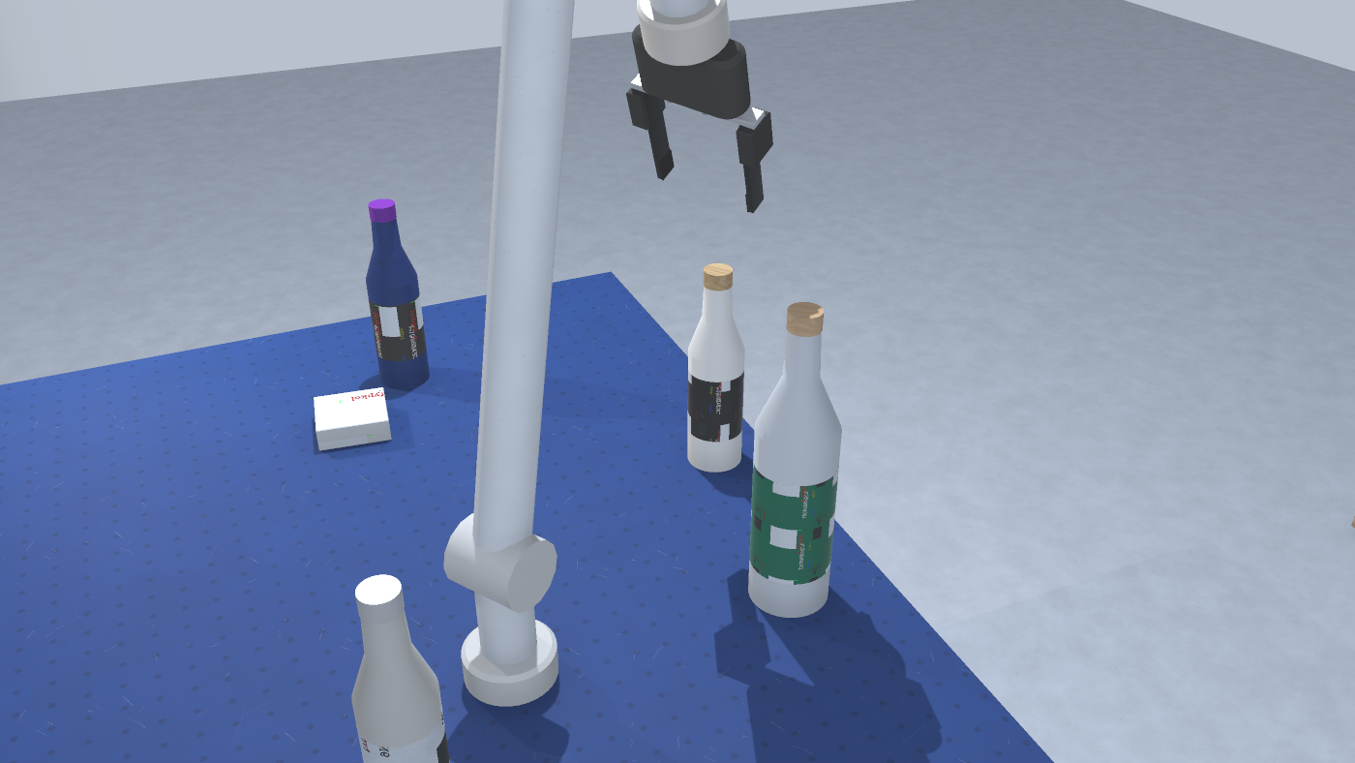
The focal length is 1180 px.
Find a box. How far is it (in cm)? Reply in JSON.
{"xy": [351, 418], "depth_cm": 133.9}
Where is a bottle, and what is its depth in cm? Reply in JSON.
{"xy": [715, 378], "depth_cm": 123.4}
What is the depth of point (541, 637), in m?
1.022
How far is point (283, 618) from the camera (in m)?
1.095
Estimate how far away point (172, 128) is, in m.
4.616
